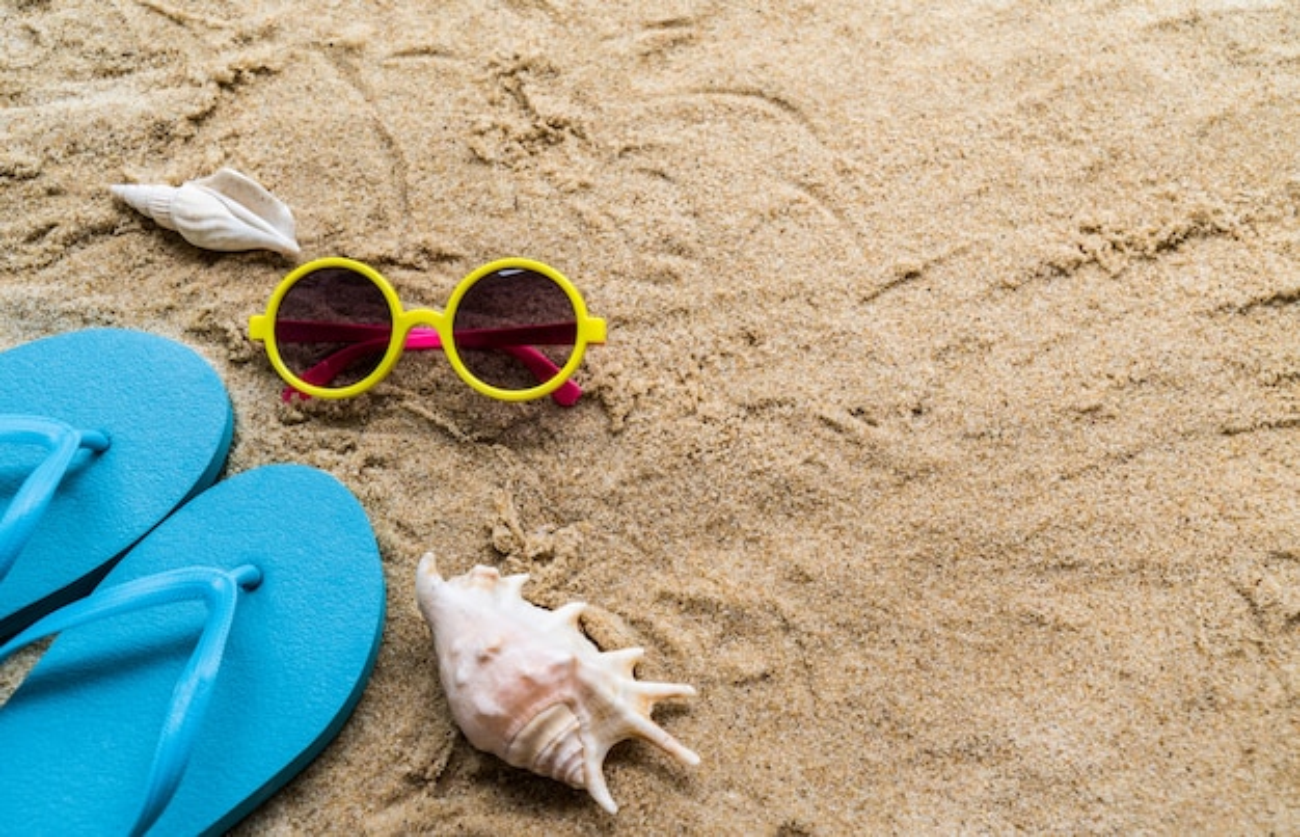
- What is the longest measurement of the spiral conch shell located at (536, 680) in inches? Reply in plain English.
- It comes to about 4.2 in.
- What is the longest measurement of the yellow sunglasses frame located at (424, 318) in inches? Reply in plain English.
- It comes to about 5.0 in.
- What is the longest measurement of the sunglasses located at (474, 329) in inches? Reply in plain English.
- It comes to about 5.1 in.
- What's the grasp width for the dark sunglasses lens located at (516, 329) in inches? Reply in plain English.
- Looks like 1.8 in.
